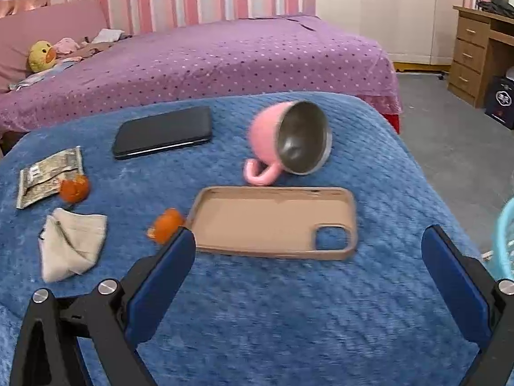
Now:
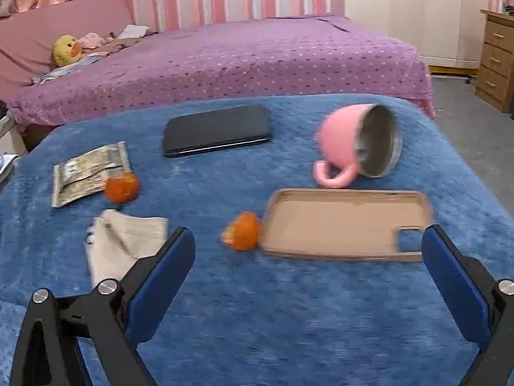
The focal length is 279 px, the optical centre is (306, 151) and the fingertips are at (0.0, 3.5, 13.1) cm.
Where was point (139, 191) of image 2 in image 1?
[90, 192]
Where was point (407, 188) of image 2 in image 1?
[332, 185]
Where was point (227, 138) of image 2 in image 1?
[170, 139]
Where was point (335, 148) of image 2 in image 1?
[261, 146]
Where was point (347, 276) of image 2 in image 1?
[262, 273]
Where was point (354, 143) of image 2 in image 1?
[277, 140]
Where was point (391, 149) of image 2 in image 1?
[324, 145]
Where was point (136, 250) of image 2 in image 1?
[78, 243]
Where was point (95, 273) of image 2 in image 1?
[44, 266]
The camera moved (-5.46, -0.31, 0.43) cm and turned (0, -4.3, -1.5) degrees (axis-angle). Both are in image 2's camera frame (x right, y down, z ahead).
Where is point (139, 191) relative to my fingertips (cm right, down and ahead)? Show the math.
Match in image 1: (90, 192)
Lens distortion: too large to triangulate
Estimated depth ≈ 28.1 cm
Right of the camera ≈ -19.5 cm
Down from the camera ≈ 4.7 cm
Offset = (right, down, depth) - fingertips = (-19.5, 4.7, 28.1) - (0.0, 3.5, 13.1) = (-19.5, 1.2, 15.0) cm
Between the fingers? no
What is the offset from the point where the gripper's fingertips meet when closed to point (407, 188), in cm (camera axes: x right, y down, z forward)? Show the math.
Match in image 1: (332, 185)
Lens distortion: too large to triangulate
Estimated depth ≈ 27.1 cm
Right of the camera ≈ 10.3 cm
Down from the camera ≈ 3.8 cm
Offset = (right, down, depth) - fingertips = (10.3, 3.8, 27.1) - (0.0, 3.5, 13.1) = (10.3, 0.3, 14.0) cm
Between the fingers? no
